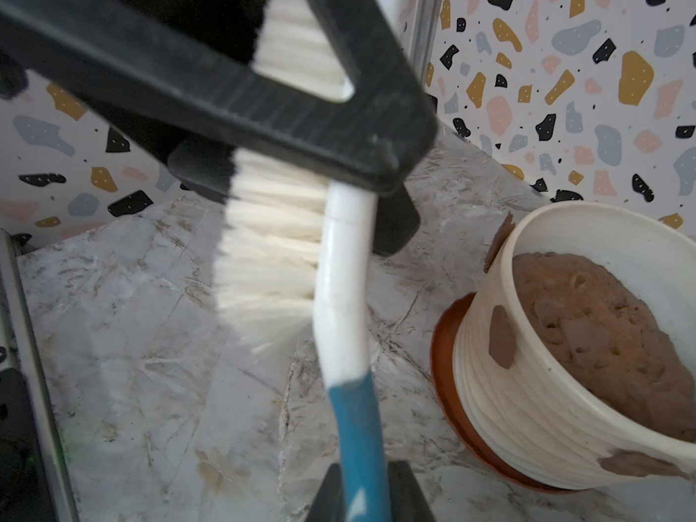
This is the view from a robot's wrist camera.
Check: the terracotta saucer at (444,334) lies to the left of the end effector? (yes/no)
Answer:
No
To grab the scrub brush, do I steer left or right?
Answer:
left
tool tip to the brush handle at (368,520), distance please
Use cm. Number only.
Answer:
3.3
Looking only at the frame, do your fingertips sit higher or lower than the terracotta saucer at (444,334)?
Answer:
Lower
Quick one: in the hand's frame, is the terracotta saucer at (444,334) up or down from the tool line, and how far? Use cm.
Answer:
down by 13.4
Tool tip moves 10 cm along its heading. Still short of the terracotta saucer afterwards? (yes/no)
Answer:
Yes
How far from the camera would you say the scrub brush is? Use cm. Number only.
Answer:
6.7
